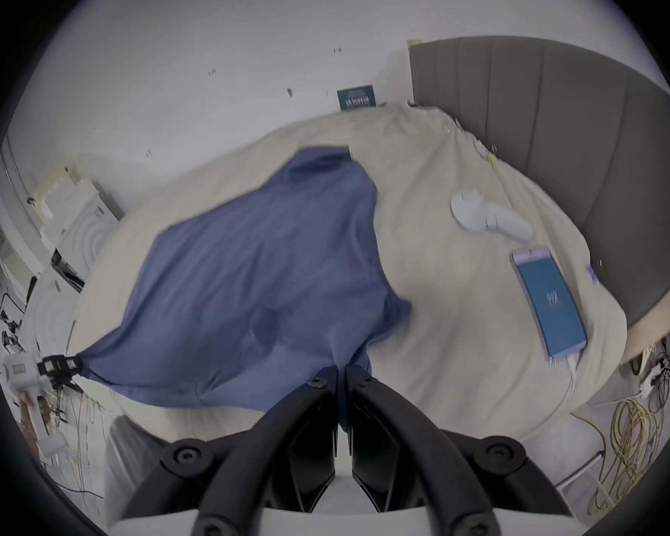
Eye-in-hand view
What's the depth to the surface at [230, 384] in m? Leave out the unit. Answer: 0.226
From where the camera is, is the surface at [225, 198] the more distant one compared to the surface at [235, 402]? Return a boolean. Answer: true
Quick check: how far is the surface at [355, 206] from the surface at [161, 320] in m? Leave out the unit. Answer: 0.426
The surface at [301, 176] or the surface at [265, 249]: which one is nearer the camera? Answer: surface at [265, 249]
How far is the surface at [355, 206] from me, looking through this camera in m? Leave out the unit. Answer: 0.338
